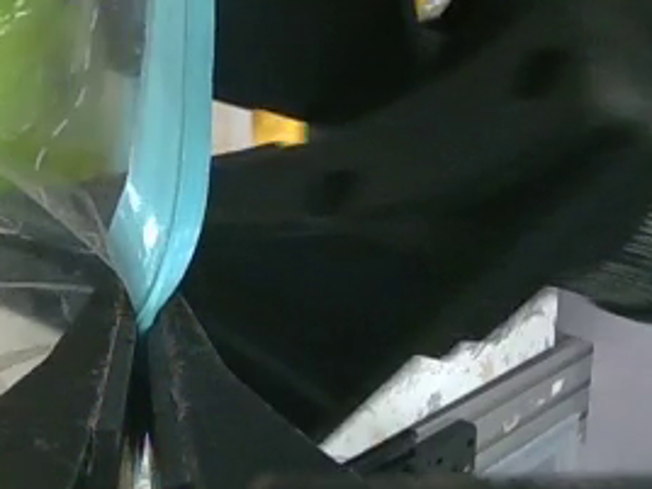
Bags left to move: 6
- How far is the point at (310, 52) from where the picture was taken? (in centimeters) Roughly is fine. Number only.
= 22
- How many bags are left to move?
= 6 bags
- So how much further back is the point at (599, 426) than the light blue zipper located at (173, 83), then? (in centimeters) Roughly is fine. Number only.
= 76
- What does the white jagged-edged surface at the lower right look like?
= Patchy, with uneven brownish-grey marks
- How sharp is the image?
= The image is rather soft and blurry, with little fine detail.
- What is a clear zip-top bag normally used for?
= It is used to store things and keep them sealed inside.
